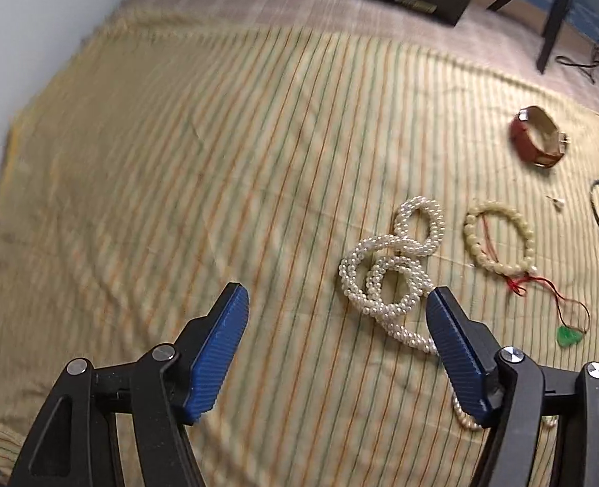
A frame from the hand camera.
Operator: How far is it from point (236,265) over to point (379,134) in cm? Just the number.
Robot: 14.0
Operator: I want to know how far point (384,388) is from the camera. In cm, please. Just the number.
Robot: 17.6
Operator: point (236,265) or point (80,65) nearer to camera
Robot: point (236,265)
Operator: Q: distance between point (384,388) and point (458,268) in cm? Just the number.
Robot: 9.3
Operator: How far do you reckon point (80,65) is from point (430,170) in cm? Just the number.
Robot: 35.0
